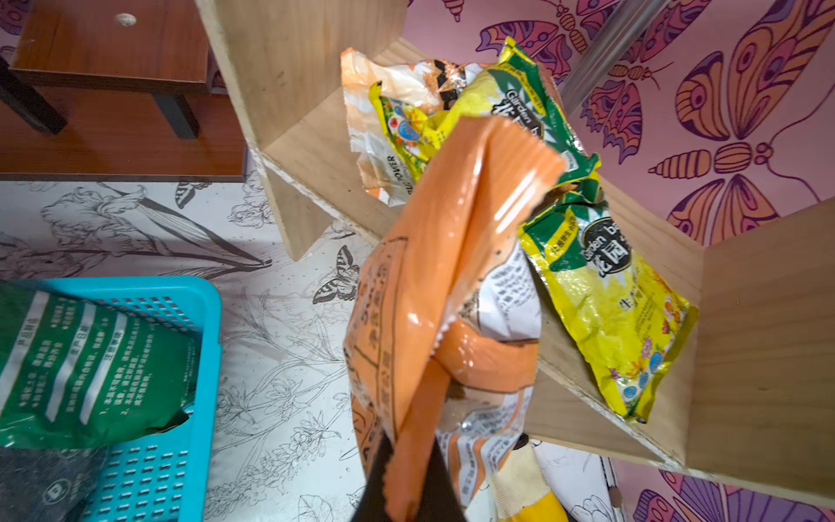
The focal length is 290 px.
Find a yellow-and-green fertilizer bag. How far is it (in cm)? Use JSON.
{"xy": [627, 319], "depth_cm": 19.0}
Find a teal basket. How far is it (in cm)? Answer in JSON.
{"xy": [155, 473], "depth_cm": 29.9}
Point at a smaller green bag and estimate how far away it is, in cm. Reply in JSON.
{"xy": [100, 372], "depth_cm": 24.6}
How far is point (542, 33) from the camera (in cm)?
47.1
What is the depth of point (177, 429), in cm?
31.5
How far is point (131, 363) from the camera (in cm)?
26.3
